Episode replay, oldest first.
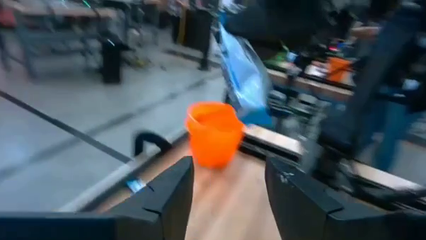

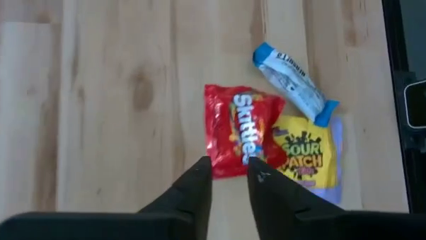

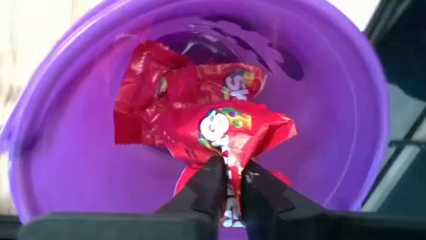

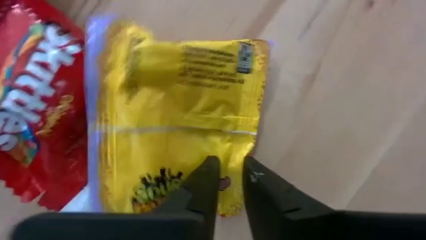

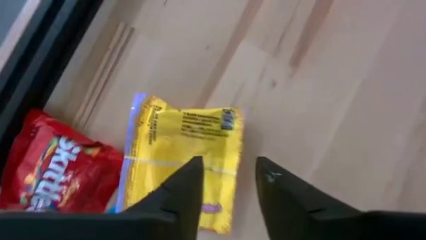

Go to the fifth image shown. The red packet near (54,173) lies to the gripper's left.
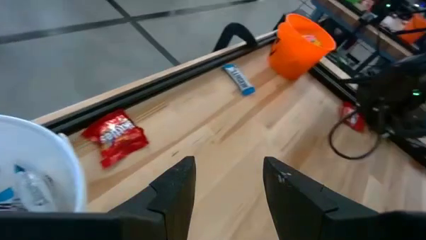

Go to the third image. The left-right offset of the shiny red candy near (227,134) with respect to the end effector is 3 mm to the left.
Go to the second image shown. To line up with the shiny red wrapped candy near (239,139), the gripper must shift right.
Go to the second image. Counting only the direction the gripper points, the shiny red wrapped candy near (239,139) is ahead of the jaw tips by 81 mm.
